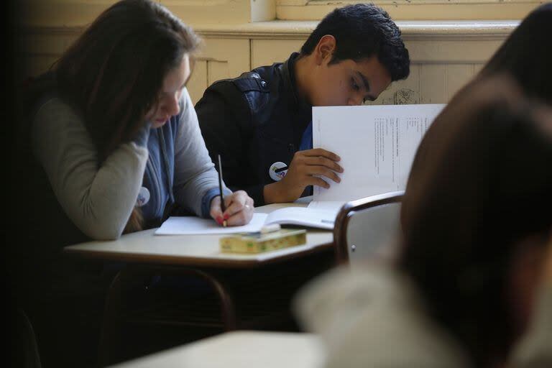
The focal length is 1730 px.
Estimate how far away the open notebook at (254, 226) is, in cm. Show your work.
Endpoints: (161, 224), (335, 217)
Actual span: about 35.6 cm
Span in pixels = sqrt((335 - 161)^2 + (224 - 217)^2) = 174 px
Distance = focal length * actual span / span in pixels = 1730 * 35.6 / 174 = 354.0 cm
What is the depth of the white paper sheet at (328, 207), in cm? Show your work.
Endpoints: (307, 206), (341, 207)
Actual span: about 7.3 cm
Span in pixels = sqrt((341 - 307)^2 + (207 - 206)^2) = 34 px
Distance = focal length * actual span / span in pixels = 1730 * 7.3 / 34 = 371.4 cm
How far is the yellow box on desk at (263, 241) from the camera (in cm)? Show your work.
Endpoints: (219, 247), (306, 238)
Actual span: about 16.8 cm
Span in pixels = sqrt((306 - 219)^2 + (247 - 238)^2) = 87 px
Distance = focal length * actual span / span in pixels = 1730 * 16.8 / 87 = 334.1 cm
